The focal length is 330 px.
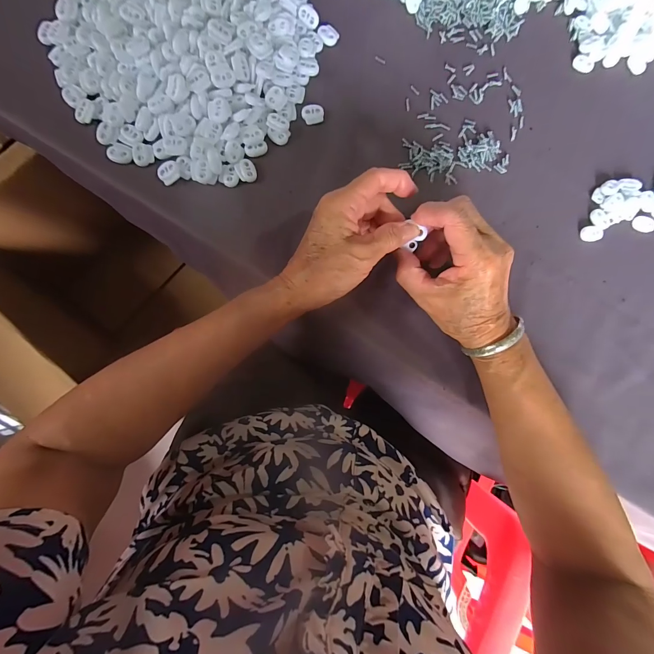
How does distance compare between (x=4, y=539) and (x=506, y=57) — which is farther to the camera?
(x=506, y=57)

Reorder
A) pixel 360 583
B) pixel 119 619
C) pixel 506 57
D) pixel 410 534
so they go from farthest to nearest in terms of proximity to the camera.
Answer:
pixel 506 57 → pixel 410 534 → pixel 360 583 → pixel 119 619

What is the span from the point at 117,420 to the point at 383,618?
0.223 metres

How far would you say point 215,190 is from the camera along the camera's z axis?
0.323 metres

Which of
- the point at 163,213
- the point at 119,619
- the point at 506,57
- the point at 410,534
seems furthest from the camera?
the point at 506,57

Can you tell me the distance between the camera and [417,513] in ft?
1.023

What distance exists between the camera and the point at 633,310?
341 millimetres

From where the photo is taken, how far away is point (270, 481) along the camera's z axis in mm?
287

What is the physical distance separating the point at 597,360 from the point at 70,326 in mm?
960

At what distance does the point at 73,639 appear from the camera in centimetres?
15.5

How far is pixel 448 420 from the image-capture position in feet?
1.219

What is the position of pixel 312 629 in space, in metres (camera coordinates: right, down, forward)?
(-0.008, 0.159, 0.174)

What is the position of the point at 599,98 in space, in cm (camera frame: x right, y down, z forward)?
(31.0, -25.9, 37.5)

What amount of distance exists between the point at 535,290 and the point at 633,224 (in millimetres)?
138

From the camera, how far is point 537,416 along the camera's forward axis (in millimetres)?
272

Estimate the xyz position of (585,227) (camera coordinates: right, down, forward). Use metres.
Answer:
(0.271, -0.105, 0.347)

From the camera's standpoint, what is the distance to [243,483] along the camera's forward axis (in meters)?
0.289

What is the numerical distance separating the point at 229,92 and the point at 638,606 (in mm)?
537

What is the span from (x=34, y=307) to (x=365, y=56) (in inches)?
30.37

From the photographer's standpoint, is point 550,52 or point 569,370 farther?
point 550,52

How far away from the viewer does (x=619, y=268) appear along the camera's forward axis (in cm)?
34.2

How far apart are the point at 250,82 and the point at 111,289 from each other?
69.3 cm

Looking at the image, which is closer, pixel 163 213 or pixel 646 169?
pixel 163 213
